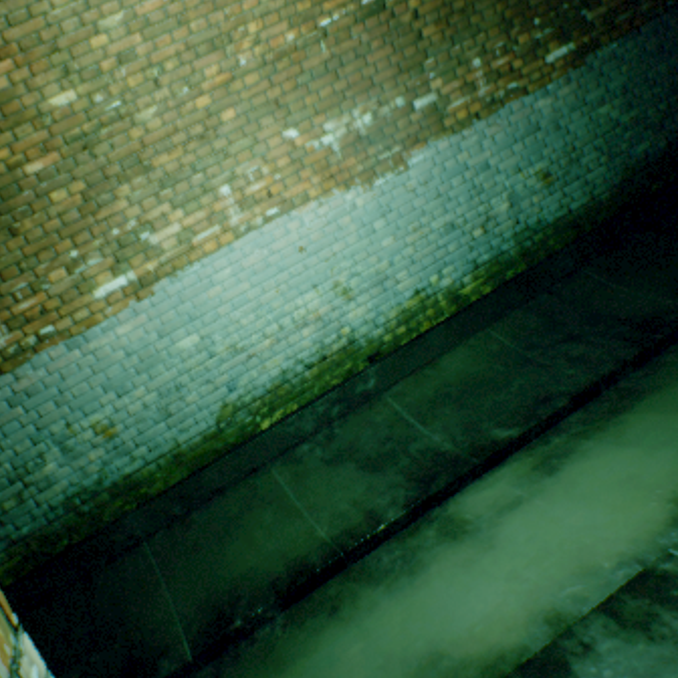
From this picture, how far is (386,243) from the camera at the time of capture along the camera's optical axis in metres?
6.24

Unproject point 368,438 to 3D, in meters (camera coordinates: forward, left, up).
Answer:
(5.81, -0.24, -0.88)

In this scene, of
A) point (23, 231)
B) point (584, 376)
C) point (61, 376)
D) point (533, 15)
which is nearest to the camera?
point (23, 231)

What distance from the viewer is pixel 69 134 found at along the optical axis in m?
4.76

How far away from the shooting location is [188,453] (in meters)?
5.68

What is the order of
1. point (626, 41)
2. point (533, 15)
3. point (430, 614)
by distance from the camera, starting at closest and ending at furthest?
1. point (430, 614)
2. point (533, 15)
3. point (626, 41)

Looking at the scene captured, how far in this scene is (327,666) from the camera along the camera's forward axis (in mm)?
3936

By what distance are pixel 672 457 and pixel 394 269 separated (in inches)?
112

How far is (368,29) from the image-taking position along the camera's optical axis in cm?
575

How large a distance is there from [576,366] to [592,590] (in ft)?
8.11

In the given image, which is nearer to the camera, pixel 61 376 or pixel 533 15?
pixel 61 376

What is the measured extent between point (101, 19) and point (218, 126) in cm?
126

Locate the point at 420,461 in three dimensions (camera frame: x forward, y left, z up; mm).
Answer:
(5393, -642, -992)

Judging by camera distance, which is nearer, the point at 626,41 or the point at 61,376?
the point at 61,376

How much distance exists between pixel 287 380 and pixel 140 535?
1884 mm

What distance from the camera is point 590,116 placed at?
7017 mm

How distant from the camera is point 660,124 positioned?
7396 millimetres

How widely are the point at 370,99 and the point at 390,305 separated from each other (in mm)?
1921

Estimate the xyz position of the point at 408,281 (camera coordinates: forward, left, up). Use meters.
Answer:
(6.38, -0.65, 0.57)

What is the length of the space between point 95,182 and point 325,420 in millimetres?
2922

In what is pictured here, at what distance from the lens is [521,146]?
22.1 feet

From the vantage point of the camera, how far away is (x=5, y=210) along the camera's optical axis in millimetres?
4744

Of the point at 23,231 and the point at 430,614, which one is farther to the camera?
the point at 23,231
